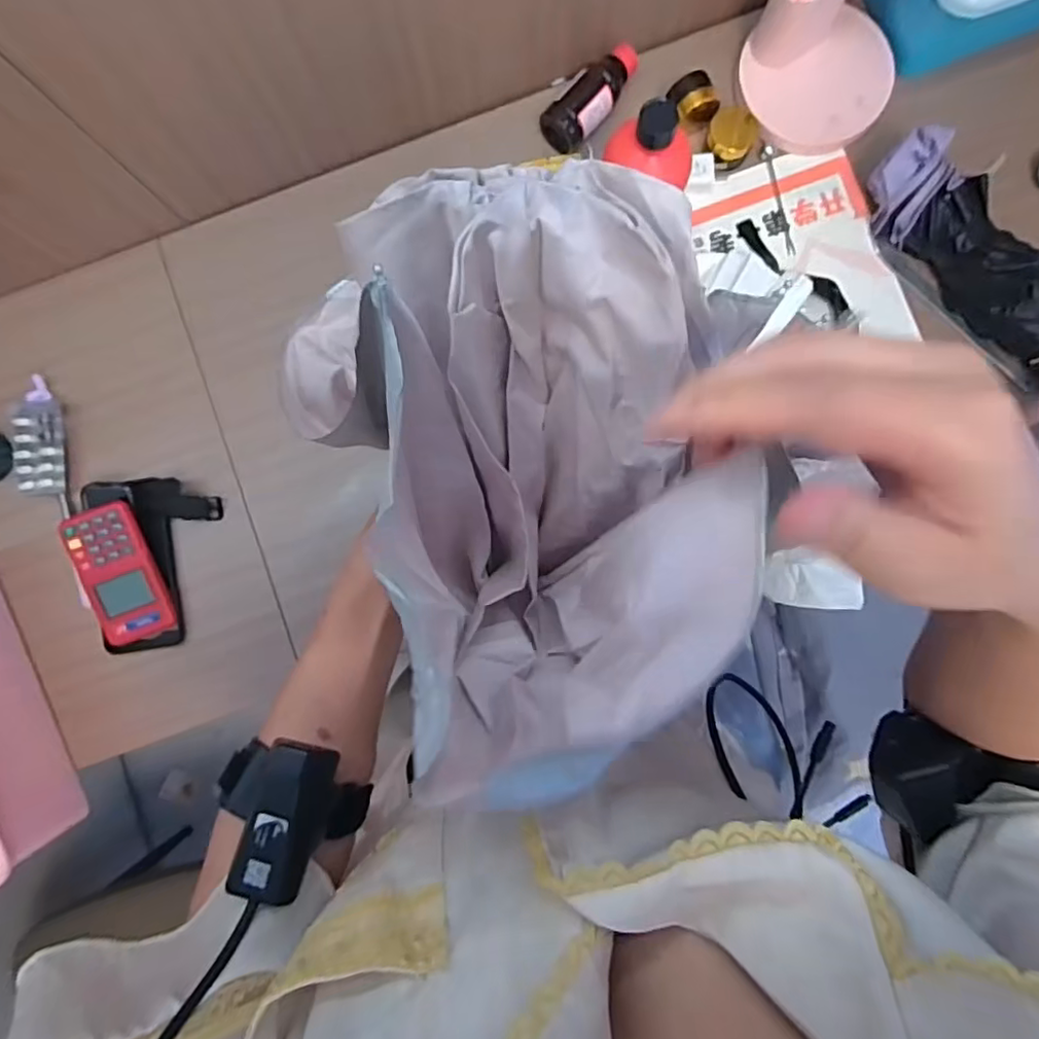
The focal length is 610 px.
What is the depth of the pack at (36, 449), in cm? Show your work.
Opposite edges: (36, 402), (43, 496)
Actual size ≈ 9.2 cm
Size in the image = √((43 − 36)² + (496 − 402)²) = 94 px
Depth = focal length × actual size ÷ size in the image = 610 × 9.2 ÷ 94 = 59.7 cm
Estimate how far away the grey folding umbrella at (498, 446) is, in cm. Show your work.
Opposite edges: (518, 165), (518, 808)
Actual size ≈ 27.1 cm
Size in the image = 808 − 165 = 643 px
Depth = focal length × actual size ÷ size in the image = 610 × 27.1 ÷ 643 = 25.7 cm
